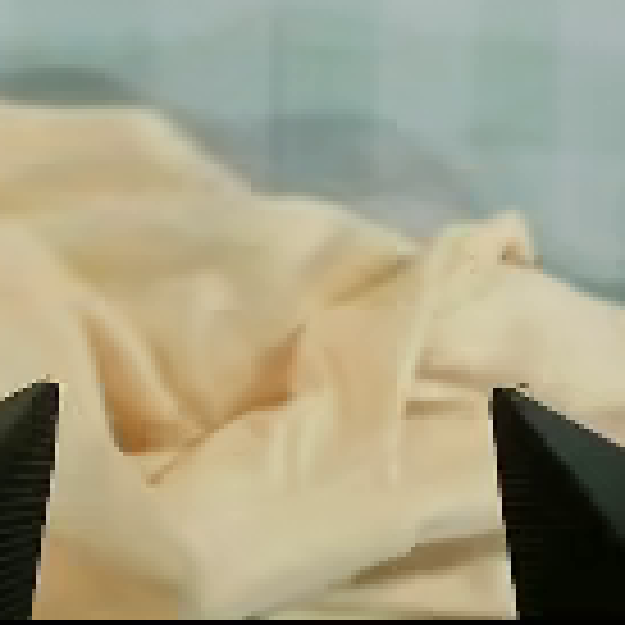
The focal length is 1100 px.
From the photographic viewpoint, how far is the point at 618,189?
40.4 cm

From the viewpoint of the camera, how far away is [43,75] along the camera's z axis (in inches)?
11.03

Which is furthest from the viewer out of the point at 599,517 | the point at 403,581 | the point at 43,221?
the point at 403,581

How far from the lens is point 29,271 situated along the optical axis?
28.5 cm

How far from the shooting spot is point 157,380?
0.311 m

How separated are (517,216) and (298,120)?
0.311 feet

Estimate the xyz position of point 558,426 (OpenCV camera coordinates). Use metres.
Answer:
(0.024, 0.011, 0.108)

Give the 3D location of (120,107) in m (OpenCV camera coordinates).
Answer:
(-0.052, -0.056, 0.294)

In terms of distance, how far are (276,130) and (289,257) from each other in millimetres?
38

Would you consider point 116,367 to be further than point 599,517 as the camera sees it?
Yes

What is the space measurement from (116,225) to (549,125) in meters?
0.166

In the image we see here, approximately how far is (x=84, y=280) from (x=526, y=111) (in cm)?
16.8

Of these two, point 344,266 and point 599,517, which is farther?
point 344,266

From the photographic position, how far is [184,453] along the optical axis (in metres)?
0.319

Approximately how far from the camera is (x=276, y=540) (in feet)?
1.073

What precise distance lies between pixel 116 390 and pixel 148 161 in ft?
0.210

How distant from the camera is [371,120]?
340 millimetres

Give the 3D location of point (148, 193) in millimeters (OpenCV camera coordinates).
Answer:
(-45, -33, 301)

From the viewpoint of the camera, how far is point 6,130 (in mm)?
277

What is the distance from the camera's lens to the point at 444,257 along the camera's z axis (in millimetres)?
358

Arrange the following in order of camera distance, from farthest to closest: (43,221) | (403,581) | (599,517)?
(403,581), (43,221), (599,517)

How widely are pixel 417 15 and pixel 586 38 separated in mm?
76

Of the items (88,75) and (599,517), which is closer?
(599,517)
